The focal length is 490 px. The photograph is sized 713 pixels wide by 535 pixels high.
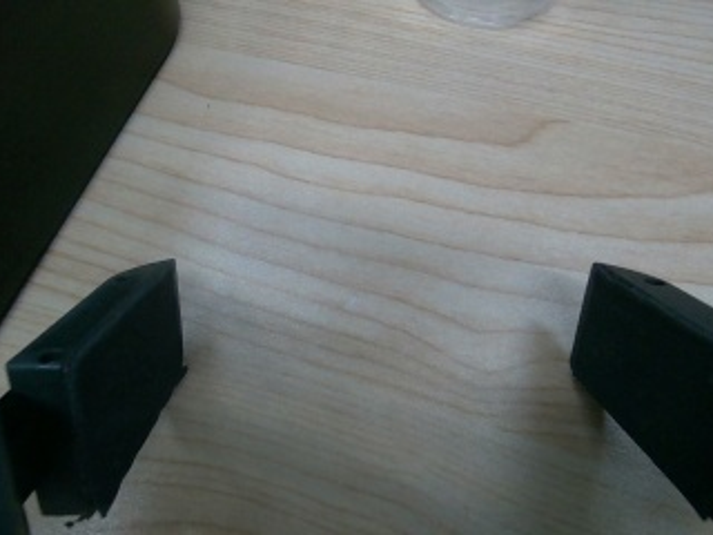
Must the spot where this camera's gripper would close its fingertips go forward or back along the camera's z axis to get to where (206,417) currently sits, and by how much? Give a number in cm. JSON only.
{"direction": "back", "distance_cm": 1.8}

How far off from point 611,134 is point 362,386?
0.096 metres

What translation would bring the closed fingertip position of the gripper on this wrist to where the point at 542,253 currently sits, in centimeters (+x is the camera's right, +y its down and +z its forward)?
(4.1, -1.0, 0.2)

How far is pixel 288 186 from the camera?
0.396 ft

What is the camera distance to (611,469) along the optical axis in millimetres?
94

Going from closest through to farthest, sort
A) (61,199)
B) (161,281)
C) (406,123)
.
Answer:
(161,281)
(61,199)
(406,123)

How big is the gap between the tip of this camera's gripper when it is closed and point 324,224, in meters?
0.020

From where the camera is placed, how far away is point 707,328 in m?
0.067

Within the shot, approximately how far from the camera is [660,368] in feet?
0.236

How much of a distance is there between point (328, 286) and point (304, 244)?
12 mm

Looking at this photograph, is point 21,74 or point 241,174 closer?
point 21,74

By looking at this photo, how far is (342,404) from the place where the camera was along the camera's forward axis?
97mm

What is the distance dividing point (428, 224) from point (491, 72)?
57 mm

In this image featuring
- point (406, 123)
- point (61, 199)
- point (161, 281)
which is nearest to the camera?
point (161, 281)

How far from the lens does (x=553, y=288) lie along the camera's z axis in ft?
0.363

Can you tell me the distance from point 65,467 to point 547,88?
0.143 m

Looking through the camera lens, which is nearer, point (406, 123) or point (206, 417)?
point (206, 417)

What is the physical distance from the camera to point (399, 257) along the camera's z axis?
113 millimetres

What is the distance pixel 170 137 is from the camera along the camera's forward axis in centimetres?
12.7

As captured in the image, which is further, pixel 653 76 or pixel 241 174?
pixel 653 76

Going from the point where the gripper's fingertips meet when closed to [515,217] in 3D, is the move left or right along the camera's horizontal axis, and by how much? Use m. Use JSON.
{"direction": "right", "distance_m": 0.036}

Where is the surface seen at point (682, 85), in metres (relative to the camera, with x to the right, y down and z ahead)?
(0.092, -0.052, 0.142)

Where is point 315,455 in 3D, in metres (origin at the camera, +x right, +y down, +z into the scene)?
(-0.008, 0.036, 0.092)

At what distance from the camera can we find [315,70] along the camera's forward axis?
140mm

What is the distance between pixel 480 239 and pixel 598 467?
52 mm

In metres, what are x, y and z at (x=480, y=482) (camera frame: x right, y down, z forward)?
(0.023, 0.040, 0.091)
